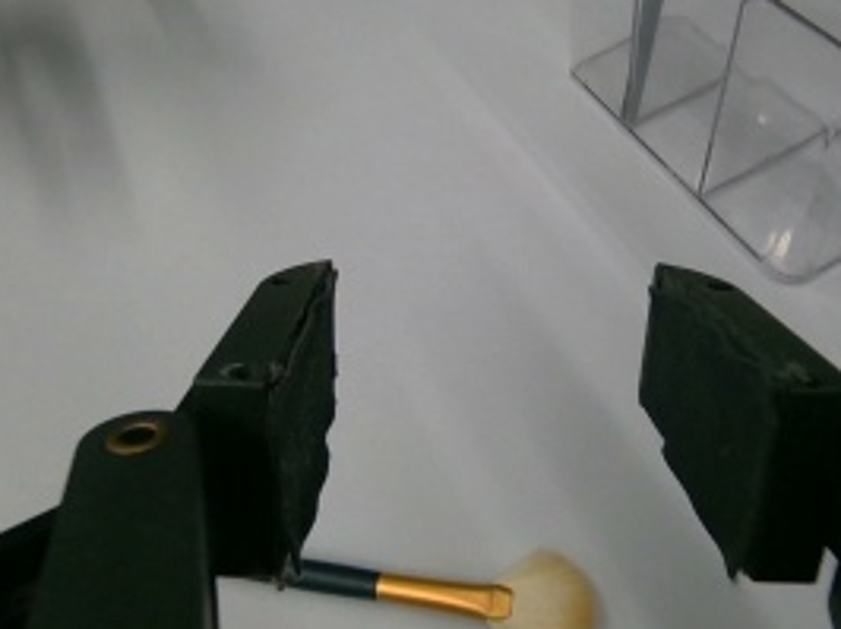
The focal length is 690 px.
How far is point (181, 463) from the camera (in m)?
0.06
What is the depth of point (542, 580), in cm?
17.5
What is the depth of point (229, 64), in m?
0.33
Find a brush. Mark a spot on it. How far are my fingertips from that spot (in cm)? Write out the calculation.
Where the fingertips would meet: pixel (476, 315), depth ≈ 11.2 cm
Brush: pixel (539, 605), depth ≈ 17.1 cm
Forward = object depth − fingertip depth = 17.1 − 11.2 = 5.9 cm
Right of the fingertips ≈ 2.0 cm
Down from the fingertips ≈ 7.7 cm
Straight-line distance = √(forward² + right² + down²) = √(5.9² + 2.0² + 7.7²) = 9.9 cm
